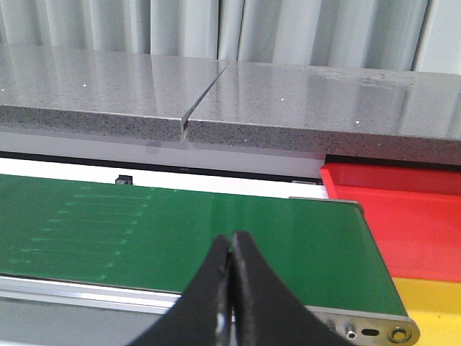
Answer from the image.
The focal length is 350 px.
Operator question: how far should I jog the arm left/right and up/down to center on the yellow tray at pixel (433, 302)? right: 19 cm; down: 17 cm
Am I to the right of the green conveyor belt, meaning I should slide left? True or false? true
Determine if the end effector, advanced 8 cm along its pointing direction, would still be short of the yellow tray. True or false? true
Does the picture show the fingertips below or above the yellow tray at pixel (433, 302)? above
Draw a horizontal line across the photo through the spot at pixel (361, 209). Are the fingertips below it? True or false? true
